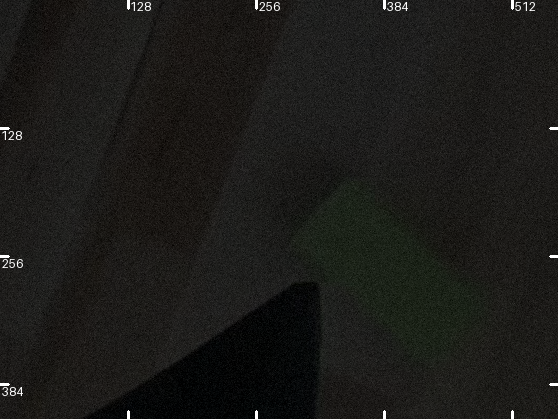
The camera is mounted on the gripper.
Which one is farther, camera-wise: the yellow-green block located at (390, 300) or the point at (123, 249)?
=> the point at (123, 249)
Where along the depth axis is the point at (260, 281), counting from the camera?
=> 0.244 metres
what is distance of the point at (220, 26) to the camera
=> 0.243 metres
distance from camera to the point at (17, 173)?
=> 0.263 metres
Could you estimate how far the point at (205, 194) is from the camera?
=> 0.247 metres
